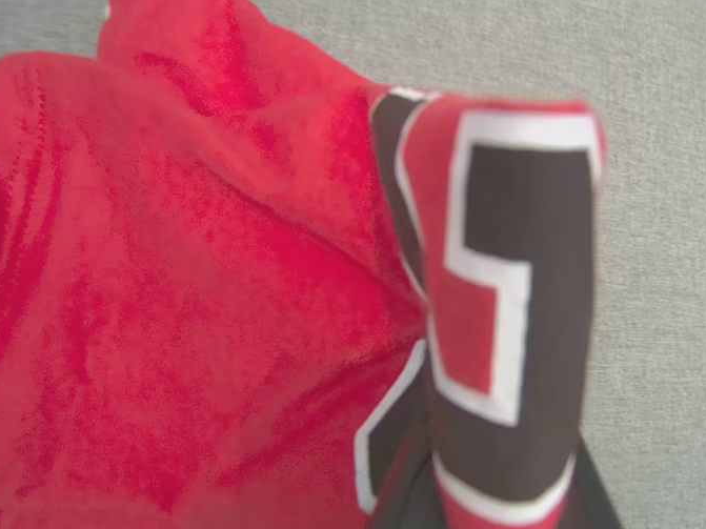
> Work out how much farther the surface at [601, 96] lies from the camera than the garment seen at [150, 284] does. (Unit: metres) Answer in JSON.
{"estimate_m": 0.027}
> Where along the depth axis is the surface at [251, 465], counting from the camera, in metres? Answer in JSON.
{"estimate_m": 0.163}
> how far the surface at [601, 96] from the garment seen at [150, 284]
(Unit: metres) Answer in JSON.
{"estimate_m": 0.188}
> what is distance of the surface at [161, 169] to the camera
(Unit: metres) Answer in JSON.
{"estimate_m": 0.182}
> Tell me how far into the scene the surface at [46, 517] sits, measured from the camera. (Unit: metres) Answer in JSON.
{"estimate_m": 0.173}
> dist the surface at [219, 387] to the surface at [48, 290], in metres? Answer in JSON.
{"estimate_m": 0.061}
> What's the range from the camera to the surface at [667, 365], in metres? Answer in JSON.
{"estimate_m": 0.191}
